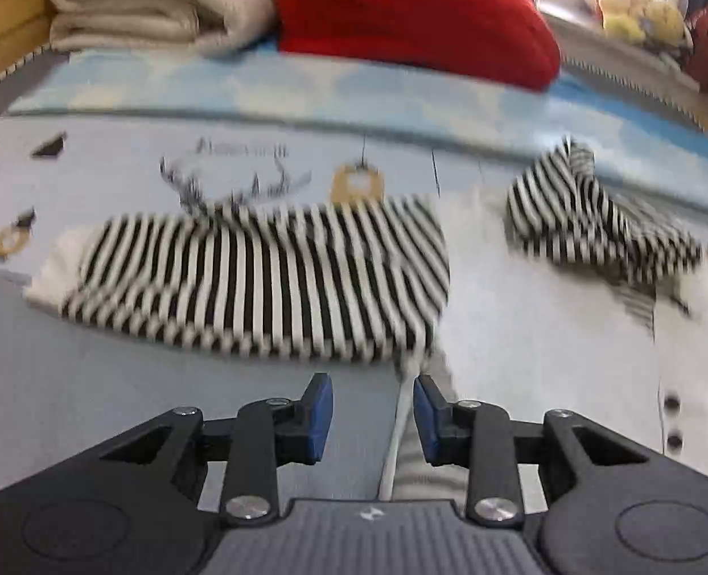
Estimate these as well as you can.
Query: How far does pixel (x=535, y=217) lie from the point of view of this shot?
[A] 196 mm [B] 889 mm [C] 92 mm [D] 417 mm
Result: D
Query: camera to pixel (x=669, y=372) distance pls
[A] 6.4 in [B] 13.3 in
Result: B
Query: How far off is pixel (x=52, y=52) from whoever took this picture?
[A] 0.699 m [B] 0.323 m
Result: A
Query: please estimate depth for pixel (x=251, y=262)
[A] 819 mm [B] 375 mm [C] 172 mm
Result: B
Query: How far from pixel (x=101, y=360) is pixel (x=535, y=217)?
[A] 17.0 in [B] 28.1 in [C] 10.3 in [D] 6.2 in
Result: A
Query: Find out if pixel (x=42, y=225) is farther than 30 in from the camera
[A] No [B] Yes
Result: A
